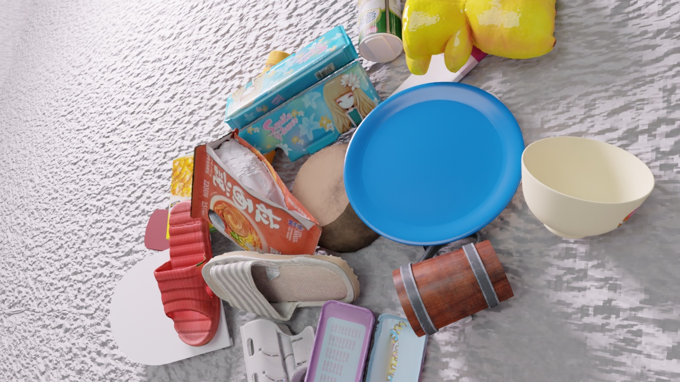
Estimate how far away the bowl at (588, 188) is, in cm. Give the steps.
Edges: (521, 185), (654, 185)
Real size across the view ≈ 13.4 cm
Size in pixels = 654 - 521 = 133 px
Focal length ≈ 490 px
Depth = focal length · real size / size in pixels = 490 · 13.4 / 133 = 49.4 cm
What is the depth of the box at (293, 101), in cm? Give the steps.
Edges: (229, 126), (355, 48)
Real size across the view ≈ 22.9 cm
Size in pixels = √((355 - 229)² + (126 - 48)²) = 148 px
Depth = focal length · real size / size in pixels = 490 · 22.9 / 148 = 75.8 cm
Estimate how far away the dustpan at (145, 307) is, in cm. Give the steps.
Edges: (112, 334), (222, 304)
Real size across the view ≈ 20.6 cm
Size in pixels = √((222 - 112)² + (334 - 304)²) = 114 px
Depth = focal length · real size / size in pixels = 490 · 20.6 / 114 = 88.5 cm
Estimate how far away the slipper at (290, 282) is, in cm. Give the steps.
Edges: (205, 281), (359, 288)
Real size across the view ≈ 22.6 cm
Size in pixels = √((359 - 205)² + (288 - 281)²) = 154 px
Depth = focal length · real size / size in pixels = 490 · 22.6 / 154 = 71.9 cm
